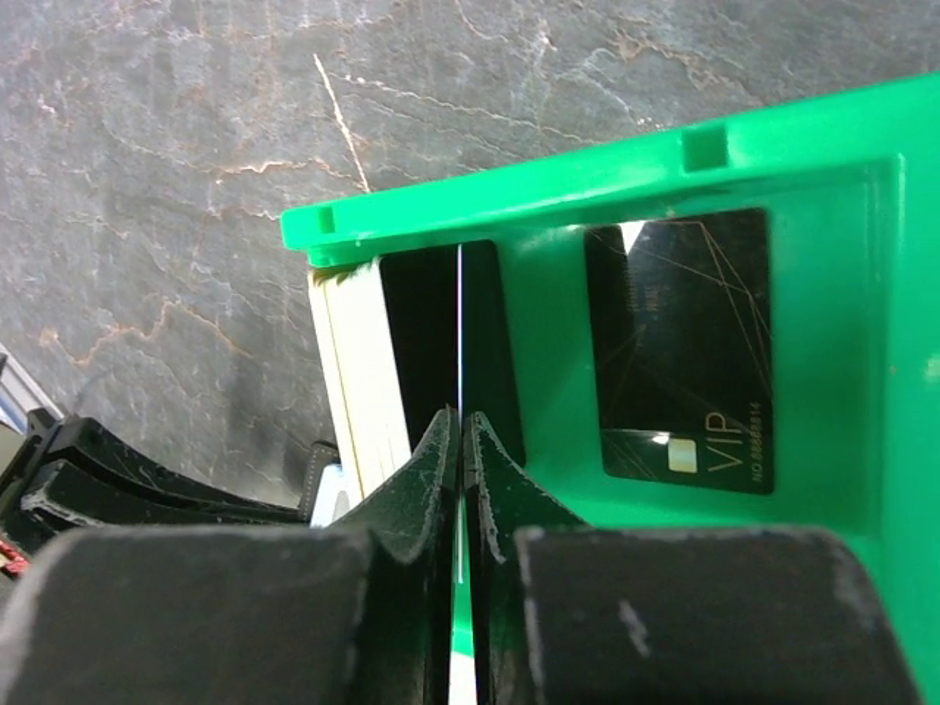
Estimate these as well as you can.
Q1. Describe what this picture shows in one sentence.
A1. A dark two-fingered gripper is over a green plastic tray holding black cards, on a dark grey stone-patterned surface.

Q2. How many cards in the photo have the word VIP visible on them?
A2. Just one

Q3. Quick one: is the spot seen at column 679, row 353 leftward of the tool tip? (Y/N)
A3. N

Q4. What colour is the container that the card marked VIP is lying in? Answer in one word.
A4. Green

